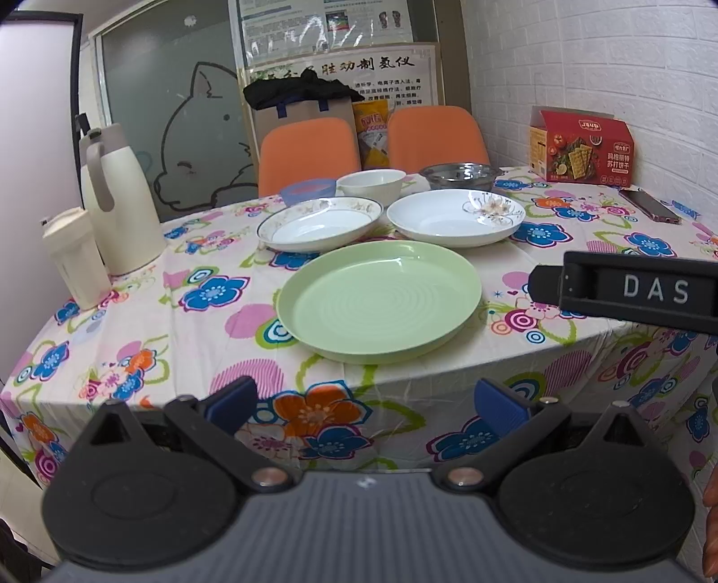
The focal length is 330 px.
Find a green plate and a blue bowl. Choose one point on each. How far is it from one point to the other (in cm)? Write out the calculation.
Green plate: at (382, 302), depth ≈ 30.2 cm
Blue bowl: at (292, 195), depth ≈ 51.4 cm
Offset across the image ≈ 22.0 cm
Depth offset = 51.4 − 30.2 = 21.2 cm
Straight-line distance = √(offset across the image² + depth offset²) = √(22.0² + 21.2²) = 30.6 cm
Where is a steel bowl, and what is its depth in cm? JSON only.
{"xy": [472, 180], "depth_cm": 48.0}
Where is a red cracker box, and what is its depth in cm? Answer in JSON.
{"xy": [574, 146], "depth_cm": 54.1}
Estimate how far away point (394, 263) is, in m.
0.358
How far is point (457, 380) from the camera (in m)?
0.231
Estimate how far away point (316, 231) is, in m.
0.470
